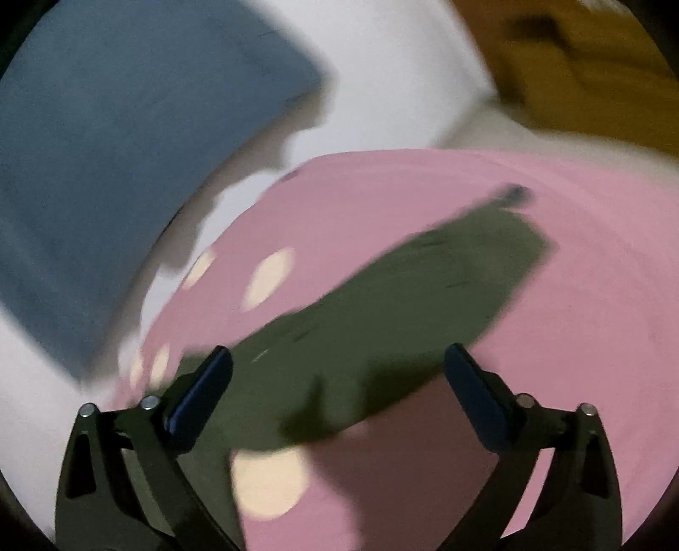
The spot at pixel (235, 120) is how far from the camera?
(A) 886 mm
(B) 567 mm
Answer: B
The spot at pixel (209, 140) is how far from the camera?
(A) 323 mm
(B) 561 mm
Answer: B
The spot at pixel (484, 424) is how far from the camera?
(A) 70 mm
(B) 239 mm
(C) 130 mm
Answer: A
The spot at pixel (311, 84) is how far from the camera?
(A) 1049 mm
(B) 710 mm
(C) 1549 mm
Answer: B
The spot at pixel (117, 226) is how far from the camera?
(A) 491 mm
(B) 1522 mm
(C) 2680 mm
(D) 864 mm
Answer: A
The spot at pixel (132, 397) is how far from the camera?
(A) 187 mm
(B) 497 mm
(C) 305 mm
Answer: B
